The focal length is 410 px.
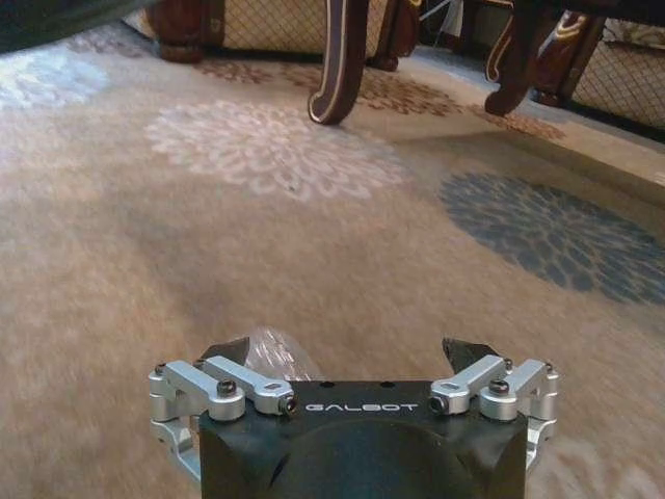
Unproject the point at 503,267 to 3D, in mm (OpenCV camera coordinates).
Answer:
(214, 18, 494)

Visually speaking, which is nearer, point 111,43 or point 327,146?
point 327,146

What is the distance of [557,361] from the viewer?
37.6 cm

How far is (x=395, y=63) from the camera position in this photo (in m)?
1.565

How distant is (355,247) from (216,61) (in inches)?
37.96

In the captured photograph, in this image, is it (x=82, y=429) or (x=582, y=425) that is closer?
(x=82, y=429)

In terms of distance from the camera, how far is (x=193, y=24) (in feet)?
3.410

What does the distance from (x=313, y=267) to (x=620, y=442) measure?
0.968 feet

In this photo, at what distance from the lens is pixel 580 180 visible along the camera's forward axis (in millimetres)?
858

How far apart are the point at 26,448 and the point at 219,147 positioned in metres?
0.508

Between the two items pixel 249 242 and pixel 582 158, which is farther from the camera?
pixel 582 158

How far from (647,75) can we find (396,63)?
869 millimetres

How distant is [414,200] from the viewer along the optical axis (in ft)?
2.018

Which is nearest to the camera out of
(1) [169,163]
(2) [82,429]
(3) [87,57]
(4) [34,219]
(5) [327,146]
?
(2) [82,429]

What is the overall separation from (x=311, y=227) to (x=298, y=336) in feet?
0.606

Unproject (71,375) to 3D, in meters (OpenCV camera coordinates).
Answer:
(-0.175, 0.084, 0.274)

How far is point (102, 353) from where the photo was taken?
0.961 ft

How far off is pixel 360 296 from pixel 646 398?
0.869ft

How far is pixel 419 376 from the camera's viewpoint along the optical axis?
33.3cm

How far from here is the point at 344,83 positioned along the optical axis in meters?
0.787

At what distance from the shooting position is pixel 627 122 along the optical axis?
148.9 centimetres

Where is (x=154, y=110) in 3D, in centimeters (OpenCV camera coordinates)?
(-31.8, -26.1, 74.0)

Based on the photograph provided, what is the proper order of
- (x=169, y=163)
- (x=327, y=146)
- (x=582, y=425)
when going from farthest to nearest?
(x=327, y=146), (x=169, y=163), (x=582, y=425)
